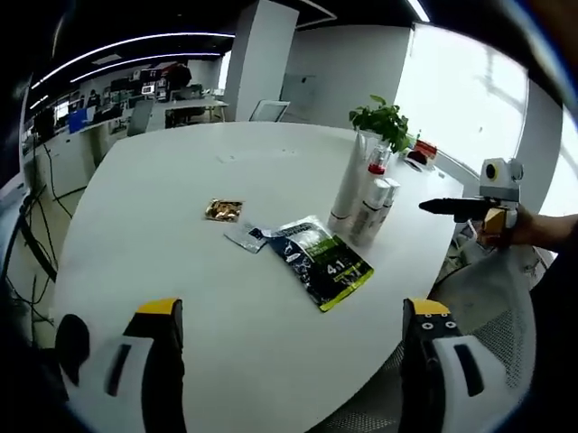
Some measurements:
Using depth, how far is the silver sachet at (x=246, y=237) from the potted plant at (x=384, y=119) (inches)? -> 38.4 inches
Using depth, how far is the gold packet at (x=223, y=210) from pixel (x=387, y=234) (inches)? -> 13.5 inches
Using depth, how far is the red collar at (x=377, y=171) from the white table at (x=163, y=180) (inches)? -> 18.9 inches
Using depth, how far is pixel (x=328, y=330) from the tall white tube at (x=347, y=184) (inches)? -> 8.6 inches
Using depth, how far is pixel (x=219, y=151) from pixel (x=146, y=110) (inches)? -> 63.3 inches
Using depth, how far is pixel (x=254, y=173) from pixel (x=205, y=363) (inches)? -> 17.2 inches
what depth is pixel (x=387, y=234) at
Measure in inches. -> 15.0 inches
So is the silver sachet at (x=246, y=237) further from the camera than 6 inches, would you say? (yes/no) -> yes
